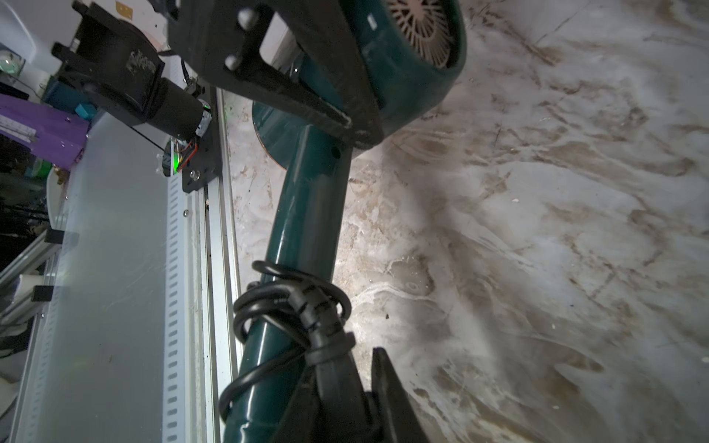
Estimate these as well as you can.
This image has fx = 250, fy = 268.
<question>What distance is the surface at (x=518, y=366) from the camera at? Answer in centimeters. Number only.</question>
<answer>15.0</answer>
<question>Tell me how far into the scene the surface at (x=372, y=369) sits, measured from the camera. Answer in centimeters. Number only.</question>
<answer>8.8</answer>
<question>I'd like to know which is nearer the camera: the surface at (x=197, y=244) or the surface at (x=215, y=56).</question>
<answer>surface at (x=215, y=56)</answer>
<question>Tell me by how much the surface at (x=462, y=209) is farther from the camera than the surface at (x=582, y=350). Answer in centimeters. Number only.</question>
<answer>4.6</answer>
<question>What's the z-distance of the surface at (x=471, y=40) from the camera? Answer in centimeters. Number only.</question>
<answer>21.4</answer>
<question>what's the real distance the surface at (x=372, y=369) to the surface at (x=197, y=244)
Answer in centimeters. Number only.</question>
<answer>30.7</answer>
